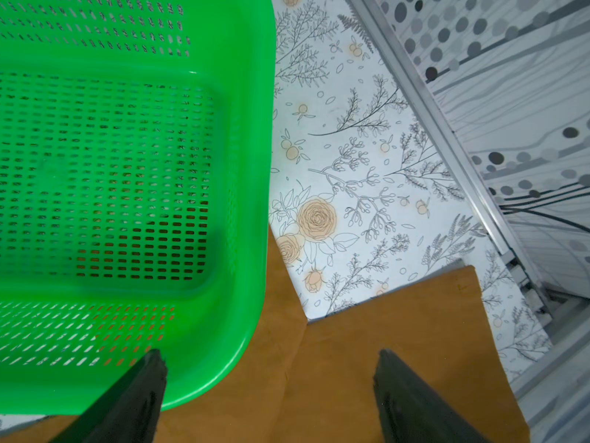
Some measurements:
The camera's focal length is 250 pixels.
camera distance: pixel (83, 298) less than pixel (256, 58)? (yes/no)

No.

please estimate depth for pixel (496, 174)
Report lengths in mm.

318 millimeters.

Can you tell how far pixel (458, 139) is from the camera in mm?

331 millimeters.

